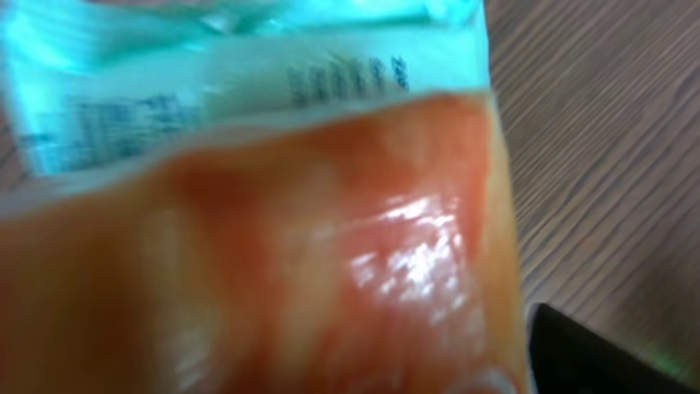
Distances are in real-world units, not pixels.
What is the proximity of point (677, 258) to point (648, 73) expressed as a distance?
111mm

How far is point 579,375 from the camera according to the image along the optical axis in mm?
74

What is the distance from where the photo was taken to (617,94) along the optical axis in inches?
7.28

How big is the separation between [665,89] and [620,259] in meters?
0.10

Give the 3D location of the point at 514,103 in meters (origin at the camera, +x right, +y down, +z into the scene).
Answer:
(0.081, -0.047, 0.175)

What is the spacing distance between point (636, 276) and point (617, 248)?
0.02 metres

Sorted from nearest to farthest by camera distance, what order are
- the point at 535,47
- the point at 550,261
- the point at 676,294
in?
1. the point at 535,47
2. the point at 550,261
3. the point at 676,294

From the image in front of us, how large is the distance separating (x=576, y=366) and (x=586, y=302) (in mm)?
158

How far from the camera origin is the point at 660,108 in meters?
0.19

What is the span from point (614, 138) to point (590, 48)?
4.9cm

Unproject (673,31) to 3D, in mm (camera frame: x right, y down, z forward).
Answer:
(169, -87, 185)

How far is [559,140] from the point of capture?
0.18 meters

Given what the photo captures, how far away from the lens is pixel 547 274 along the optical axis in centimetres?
19.5

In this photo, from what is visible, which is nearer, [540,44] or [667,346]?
[540,44]

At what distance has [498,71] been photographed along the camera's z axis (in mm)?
171

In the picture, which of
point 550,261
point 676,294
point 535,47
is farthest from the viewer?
point 676,294

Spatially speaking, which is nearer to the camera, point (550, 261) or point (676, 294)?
point (550, 261)

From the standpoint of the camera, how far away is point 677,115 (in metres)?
0.19

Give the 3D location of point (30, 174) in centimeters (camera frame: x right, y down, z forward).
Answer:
(-13.1, -1.0, 14.4)

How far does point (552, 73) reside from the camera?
0.18 meters

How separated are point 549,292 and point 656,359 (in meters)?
0.10

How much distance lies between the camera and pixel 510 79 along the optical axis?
0.566ft

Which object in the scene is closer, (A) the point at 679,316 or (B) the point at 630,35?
(B) the point at 630,35
